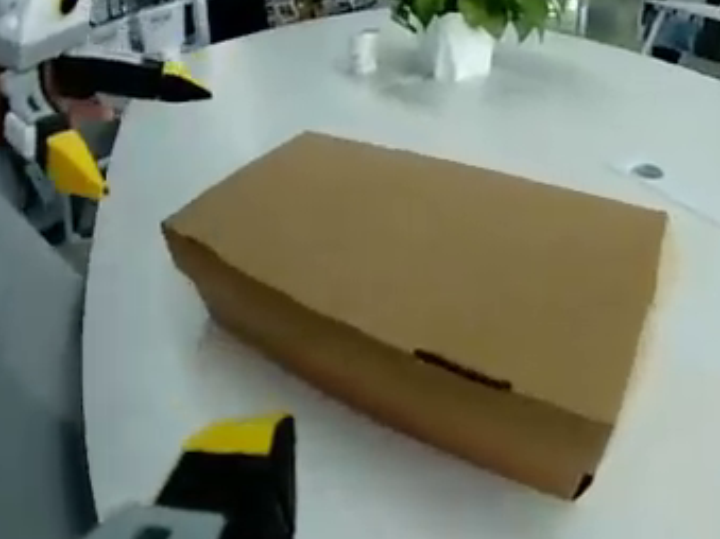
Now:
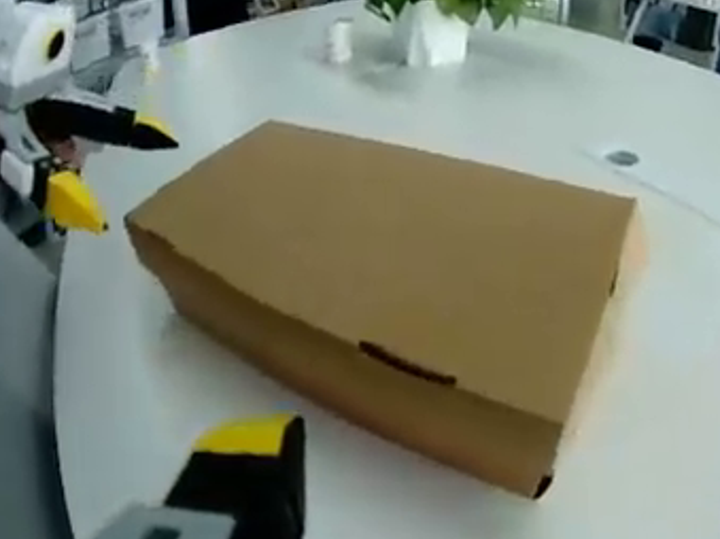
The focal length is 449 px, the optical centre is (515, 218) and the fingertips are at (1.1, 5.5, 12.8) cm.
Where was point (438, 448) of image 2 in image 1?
[477, 451]
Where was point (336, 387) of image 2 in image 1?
[374, 391]
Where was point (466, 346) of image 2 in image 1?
[512, 353]
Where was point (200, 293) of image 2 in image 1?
[237, 299]
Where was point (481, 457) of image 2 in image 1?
[519, 460]
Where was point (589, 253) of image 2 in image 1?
[626, 265]
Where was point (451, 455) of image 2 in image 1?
[489, 458]
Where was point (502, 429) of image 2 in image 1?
[553, 433]
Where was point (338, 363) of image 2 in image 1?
[377, 368]
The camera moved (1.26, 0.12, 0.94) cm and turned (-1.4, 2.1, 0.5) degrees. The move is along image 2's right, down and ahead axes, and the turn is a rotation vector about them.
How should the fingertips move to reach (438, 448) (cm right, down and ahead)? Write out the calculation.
In image 1: (477, 451)
Lens distortion: too large to triangulate
Depth ≈ 19.1 cm
Right of the camera ≈ -3.6 cm
Down from the camera ≈ 10.9 cm
Offset = (right, down, depth) - fingertips = (-3.6, 10.9, 19.1) - (1.1, 5.5, 12.8) = (-4.7, 5.4, 6.3) cm
Between the fingers? no
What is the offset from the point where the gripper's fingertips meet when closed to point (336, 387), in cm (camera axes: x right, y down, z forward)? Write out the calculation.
In image 1: (374, 391)
Lens distortion: too large to triangulate
Depth ≈ 19.3 cm
Right of the camera ≈ -8.6 cm
Down from the camera ≈ 8.1 cm
Offset = (right, down, depth) - fingertips = (-8.6, 8.1, 19.3) - (1.1, 5.5, 12.8) = (-9.7, 2.6, 6.5) cm
Between the fingers? no
